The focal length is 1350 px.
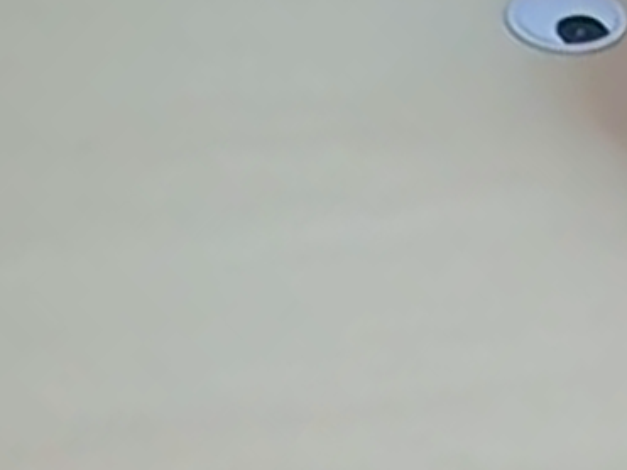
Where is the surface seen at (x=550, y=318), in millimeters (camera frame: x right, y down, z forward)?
(103, 37, 583)

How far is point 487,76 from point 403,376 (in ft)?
0.706

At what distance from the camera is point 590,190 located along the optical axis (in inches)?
25.33

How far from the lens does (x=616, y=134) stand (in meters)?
0.683

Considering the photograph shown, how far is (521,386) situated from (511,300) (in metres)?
0.045

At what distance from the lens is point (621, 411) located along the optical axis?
55.2 cm

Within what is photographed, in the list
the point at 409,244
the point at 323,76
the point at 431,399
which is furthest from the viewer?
the point at 323,76

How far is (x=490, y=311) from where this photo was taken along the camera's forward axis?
0.588 metres

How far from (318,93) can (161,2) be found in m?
0.101

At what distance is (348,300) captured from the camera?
23.42 inches

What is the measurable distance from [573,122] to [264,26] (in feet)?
0.569

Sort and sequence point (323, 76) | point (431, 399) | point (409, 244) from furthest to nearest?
point (323, 76), point (409, 244), point (431, 399)

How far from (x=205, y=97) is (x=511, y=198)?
16.2 cm

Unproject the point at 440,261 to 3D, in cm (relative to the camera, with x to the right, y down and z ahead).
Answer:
(5.7, 1.2, 60.9)

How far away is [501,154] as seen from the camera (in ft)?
2.171

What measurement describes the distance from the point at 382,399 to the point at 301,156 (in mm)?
150

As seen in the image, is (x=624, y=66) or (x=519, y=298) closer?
(x=519, y=298)

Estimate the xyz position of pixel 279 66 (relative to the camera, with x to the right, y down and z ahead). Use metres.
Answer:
(-0.017, -0.087, 0.703)

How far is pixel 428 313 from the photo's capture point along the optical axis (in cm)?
58.9

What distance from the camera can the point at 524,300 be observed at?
1.939ft

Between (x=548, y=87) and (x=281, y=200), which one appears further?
(x=548, y=87)

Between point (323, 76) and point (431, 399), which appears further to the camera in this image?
point (323, 76)

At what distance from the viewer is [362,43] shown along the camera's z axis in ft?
2.404
